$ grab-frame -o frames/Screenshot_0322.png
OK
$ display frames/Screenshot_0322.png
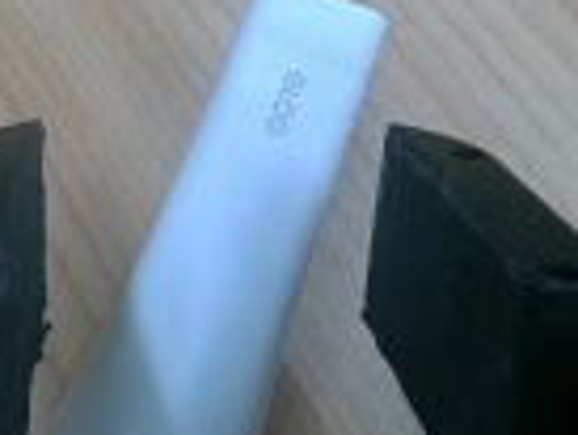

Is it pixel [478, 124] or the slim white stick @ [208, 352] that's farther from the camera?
Of pixel [478, 124] and the slim white stick @ [208, 352], the camera is farther from pixel [478, 124].
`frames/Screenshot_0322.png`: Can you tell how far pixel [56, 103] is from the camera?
Pixel [56, 103] is at a depth of 139 mm.
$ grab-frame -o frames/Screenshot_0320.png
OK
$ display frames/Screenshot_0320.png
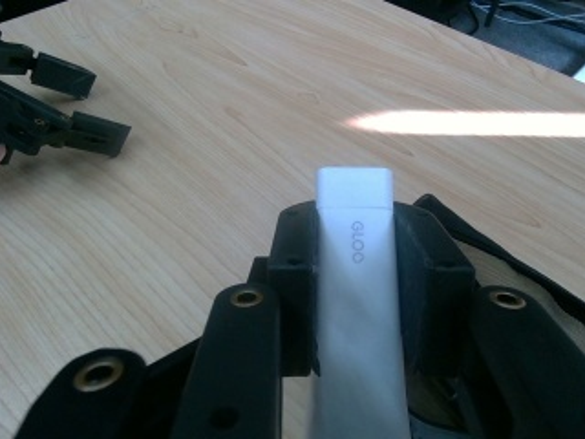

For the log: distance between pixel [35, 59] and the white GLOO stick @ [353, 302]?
Pixel [35, 59] and the white GLOO stick @ [353, 302] are 330 mm apart.
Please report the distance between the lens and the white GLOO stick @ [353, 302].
The depth of the white GLOO stick @ [353, 302] is 92 mm.
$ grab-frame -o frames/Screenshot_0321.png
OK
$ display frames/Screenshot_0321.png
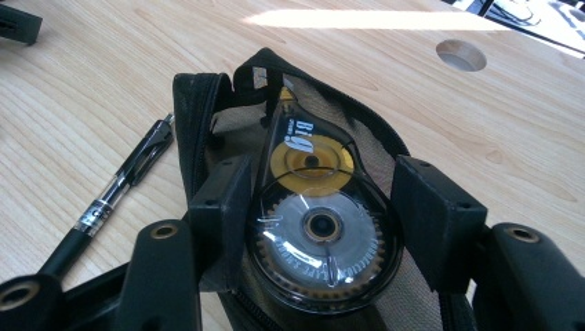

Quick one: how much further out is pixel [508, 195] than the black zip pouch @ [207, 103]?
Relative to the black zip pouch @ [207, 103], pixel [508, 195] is further back by 70 mm.
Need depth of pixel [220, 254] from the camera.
The distance between the lens and pixel [220, 254] is 74 mm.
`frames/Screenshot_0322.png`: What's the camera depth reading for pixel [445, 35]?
The camera is separated from pixel [445, 35] by 157 mm.
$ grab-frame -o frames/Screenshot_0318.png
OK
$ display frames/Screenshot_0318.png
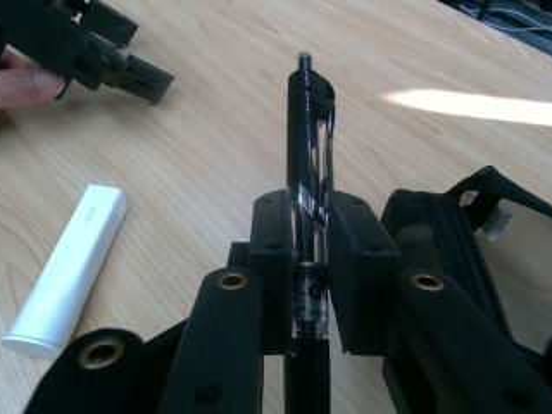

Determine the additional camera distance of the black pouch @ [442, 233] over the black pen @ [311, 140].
How much farther the black pouch @ [442, 233] is than the black pen @ [311, 140] from the camera: 26 mm.
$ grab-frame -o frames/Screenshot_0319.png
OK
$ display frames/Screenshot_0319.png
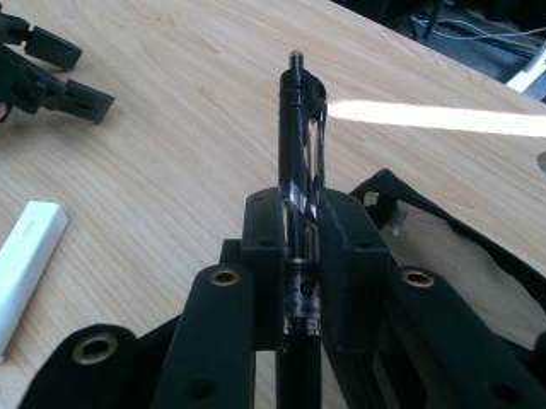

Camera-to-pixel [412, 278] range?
Looking through the camera, pixel [412, 278] is about 74 mm away.
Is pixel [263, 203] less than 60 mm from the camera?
no
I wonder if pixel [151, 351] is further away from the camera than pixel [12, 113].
no
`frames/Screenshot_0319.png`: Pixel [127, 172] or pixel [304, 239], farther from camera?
Of the pair pixel [127, 172] and pixel [304, 239], the one farther out is pixel [127, 172].
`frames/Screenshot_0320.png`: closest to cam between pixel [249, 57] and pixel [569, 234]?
Of pixel [249, 57] and pixel [569, 234], the lower depth value goes to pixel [569, 234].
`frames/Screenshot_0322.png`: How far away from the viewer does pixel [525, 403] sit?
Looking through the camera, pixel [525, 403] is about 78 mm away.
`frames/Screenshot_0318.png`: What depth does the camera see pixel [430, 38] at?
The photo places pixel [430, 38] at a depth of 370 mm.
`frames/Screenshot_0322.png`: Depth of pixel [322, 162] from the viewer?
The camera sees pixel [322, 162] at a depth of 121 mm.
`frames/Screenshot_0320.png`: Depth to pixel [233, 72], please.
Relative to the camera, pixel [233, 72] sits at a depth of 359 mm.
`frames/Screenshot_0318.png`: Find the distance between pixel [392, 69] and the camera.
In camera coordinates, pixel [392, 69] has a depth of 334 mm.
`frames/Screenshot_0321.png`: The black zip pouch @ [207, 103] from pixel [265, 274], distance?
The black zip pouch @ [207, 103] and pixel [265, 274] sit about 87 mm from each other.
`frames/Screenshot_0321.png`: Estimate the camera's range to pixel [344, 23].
Relative to the camera, pixel [344, 23] sits at a depth of 310 mm.
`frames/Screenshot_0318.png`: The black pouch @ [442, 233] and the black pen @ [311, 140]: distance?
The vector from the black pouch @ [442, 233] to the black pen @ [311, 140] has a length of 68 mm.
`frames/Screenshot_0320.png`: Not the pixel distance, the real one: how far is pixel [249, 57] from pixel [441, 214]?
As the crow flies, pixel [249, 57] to pixel [441, 214] is 271 mm.
